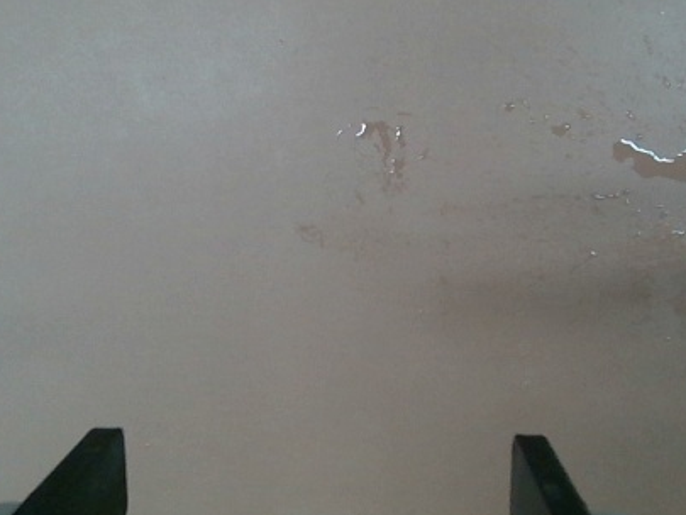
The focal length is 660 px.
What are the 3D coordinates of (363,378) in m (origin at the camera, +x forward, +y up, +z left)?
(0.620, -0.113, -0.019)

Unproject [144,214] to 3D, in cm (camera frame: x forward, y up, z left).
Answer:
(60.2, 4.0, 18.0)

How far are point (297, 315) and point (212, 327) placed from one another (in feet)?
0.264

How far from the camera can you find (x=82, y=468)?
0.445ft

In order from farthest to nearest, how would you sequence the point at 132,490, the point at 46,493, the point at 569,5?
1. the point at 132,490
2. the point at 569,5
3. the point at 46,493

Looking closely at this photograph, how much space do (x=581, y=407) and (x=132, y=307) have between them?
0.428 metres

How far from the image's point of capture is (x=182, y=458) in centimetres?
64.6

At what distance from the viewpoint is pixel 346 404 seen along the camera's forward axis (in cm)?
62.5

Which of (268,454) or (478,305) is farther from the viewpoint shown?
(268,454)

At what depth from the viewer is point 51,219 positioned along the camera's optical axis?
23.93 inches

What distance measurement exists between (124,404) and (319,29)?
1.292ft

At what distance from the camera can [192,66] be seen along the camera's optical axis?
0.573 meters

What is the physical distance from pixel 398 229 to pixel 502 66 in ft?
0.551

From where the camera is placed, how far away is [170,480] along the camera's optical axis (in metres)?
0.651

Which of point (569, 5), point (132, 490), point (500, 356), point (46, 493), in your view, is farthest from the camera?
point (132, 490)

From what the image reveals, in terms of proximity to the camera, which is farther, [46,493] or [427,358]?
[427,358]

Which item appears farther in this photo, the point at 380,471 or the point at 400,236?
the point at 380,471

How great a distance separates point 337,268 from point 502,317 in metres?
0.157

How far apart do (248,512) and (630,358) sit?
39.2cm

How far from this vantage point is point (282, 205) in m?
0.593

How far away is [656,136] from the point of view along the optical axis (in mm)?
559

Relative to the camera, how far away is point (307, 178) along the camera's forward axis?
58.7 cm

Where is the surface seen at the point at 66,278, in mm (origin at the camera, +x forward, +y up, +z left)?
(618, -19, 257)
